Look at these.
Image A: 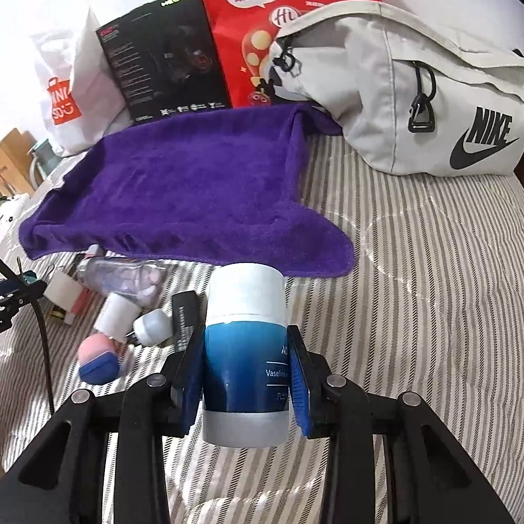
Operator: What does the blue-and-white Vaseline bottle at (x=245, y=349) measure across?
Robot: 33 mm.
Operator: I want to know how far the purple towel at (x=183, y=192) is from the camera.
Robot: 259 mm.
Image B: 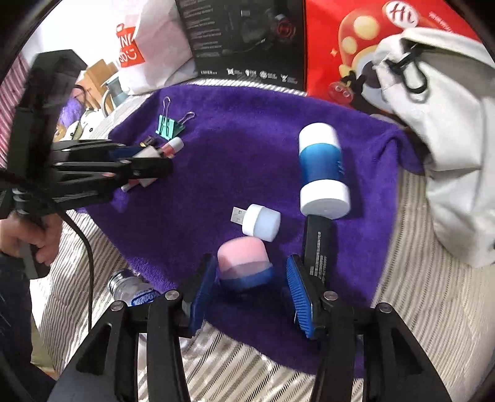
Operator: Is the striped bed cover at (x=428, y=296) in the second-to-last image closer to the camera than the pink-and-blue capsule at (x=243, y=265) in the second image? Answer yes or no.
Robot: No.
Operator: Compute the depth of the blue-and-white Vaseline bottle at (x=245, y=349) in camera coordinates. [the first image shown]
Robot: 92 mm.
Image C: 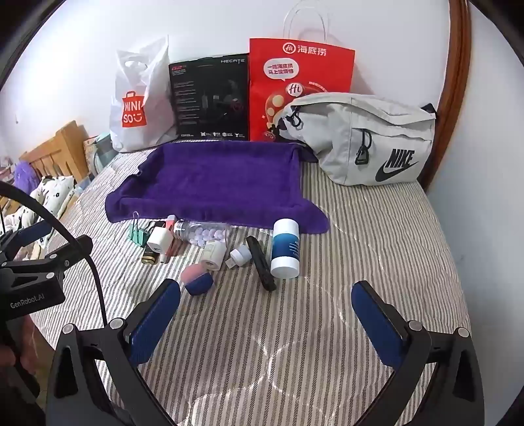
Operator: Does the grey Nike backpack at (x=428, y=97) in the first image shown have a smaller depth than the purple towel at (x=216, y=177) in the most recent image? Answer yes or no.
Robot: Yes.
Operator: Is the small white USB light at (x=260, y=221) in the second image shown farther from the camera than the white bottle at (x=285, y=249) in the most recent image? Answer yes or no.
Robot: No.
